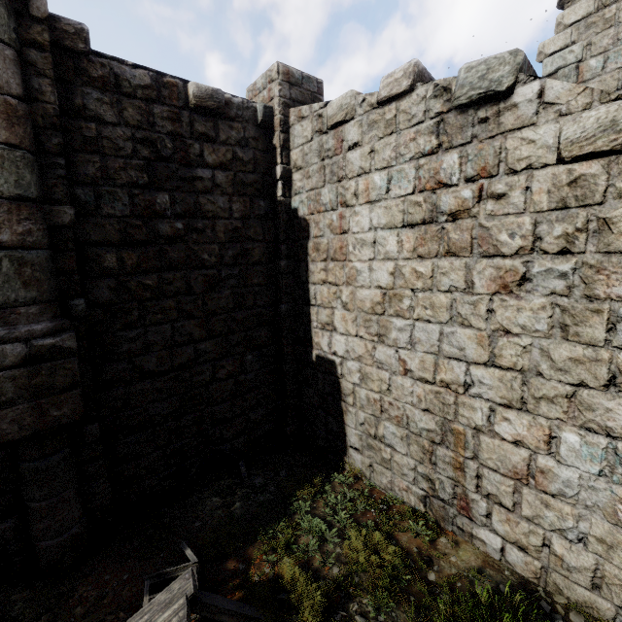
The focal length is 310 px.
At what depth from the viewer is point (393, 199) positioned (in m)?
4.89

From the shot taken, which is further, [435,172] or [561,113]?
[435,172]

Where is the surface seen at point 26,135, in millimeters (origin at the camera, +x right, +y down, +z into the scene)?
(-3656, -2256, 4000)

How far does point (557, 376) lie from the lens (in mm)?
3541

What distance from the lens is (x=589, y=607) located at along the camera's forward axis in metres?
3.58

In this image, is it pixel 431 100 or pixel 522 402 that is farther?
pixel 431 100

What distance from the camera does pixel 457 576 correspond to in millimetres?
4129

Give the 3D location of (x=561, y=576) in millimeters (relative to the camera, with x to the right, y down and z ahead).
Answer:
(3019, 3207, 3752)

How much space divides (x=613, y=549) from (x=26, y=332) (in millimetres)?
7302

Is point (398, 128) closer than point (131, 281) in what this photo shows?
Yes

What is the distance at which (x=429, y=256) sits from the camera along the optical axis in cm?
454

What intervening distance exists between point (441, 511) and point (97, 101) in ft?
27.5

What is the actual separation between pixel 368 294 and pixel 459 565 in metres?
4.10

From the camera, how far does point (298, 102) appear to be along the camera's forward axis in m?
6.77

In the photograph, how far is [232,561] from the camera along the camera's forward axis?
15.1 ft

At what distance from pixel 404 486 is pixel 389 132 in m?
5.88

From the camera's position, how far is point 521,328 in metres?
3.75

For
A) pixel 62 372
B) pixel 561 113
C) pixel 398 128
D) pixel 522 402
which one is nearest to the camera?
pixel 561 113

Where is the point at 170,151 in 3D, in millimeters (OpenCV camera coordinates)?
(-2498, -2843, 5531)

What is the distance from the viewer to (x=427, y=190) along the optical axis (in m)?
4.45

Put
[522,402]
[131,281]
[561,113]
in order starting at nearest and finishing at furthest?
[561,113]
[522,402]
[131,281]

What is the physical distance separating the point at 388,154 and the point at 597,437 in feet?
14.8

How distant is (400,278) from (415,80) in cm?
281
